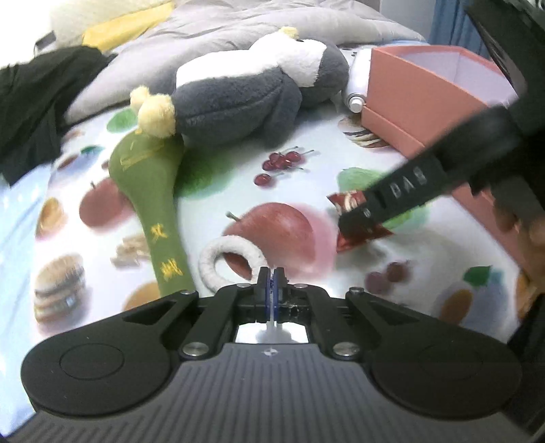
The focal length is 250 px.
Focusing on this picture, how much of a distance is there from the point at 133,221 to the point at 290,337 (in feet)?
0.68

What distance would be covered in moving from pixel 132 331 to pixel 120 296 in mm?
177

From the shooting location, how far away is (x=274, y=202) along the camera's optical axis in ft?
0.86

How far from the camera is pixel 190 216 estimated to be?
0.847 feet

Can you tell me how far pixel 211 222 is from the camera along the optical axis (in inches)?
9.93

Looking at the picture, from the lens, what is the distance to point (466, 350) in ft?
0.16

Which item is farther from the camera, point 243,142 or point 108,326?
point 243,142

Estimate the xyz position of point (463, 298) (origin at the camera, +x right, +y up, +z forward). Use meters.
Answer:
(0.175, -0.077, 0.175)

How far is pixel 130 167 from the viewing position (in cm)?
24.5

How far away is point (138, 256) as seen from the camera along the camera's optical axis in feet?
0.75

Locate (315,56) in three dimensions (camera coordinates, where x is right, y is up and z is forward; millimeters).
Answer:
(59, 211, 293)

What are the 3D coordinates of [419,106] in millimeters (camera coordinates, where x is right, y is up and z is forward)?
(170, 124, 240)

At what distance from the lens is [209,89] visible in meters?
0.24

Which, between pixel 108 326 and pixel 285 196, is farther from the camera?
pixel 285 196

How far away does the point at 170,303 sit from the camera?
0.09m

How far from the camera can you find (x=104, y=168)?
320 millimetres

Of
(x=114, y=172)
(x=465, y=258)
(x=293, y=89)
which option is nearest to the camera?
(x=465, y=258)

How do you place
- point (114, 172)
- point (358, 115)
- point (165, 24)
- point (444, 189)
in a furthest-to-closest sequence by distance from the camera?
point (165, 24), point (358, 115), point (114, 172), point (444, 189)

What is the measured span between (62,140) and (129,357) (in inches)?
22.52

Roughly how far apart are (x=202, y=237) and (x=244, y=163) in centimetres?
11.0

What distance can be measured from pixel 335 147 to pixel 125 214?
0.892 feet

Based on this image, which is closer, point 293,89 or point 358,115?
point 293,89

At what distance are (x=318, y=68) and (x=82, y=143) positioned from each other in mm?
432
